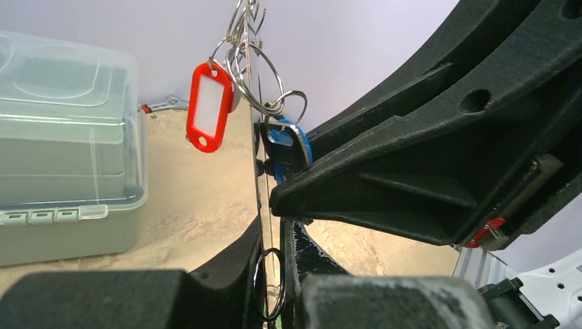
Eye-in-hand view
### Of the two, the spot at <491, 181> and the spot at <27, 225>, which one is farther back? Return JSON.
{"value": "spot at <27, 225>"}

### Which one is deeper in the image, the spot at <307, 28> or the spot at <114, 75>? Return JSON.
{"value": "spot at <307, 28>"}

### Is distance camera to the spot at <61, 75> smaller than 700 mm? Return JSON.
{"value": true}

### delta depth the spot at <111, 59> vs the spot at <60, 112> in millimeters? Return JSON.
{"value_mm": 112}

